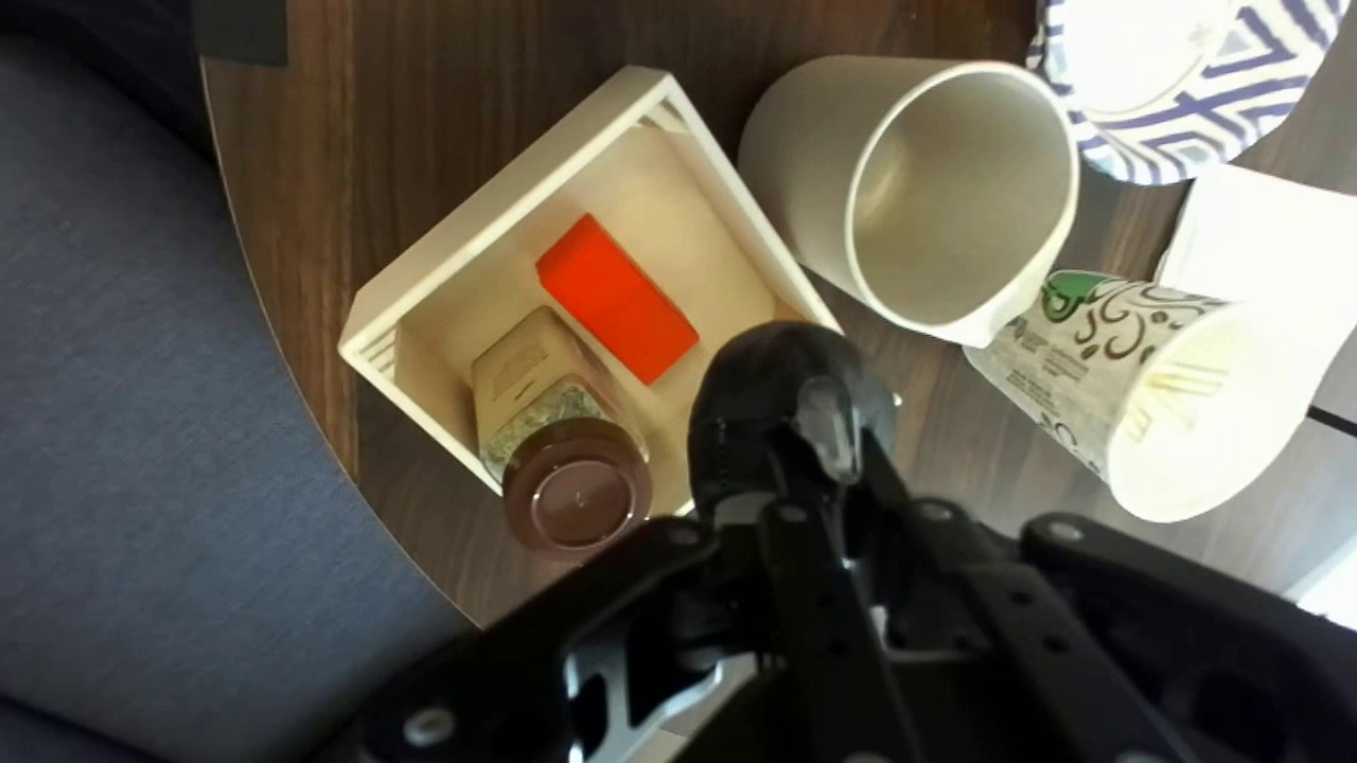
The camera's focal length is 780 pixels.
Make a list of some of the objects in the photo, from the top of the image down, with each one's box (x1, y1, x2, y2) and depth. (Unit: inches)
- patterned paper plate: [1027, 0, 1350, 185], 13.3 in
- gray chair: [0, 37, 471, 763], 37.3 in
- paper cup: [739, 56, 1078, 347], 11.5 in
- white box: [339, 67, 839, 515], 11.5 in
- white napkin: [1157, 165, 1357, 398], 16.1 in
- red block: [536, 215, 699, 385], 10.9 in
- paper cup: [966, 271, 1309, 522], 11.6 in
- spice jar: [472, 306, 648, 482], 10.1 in

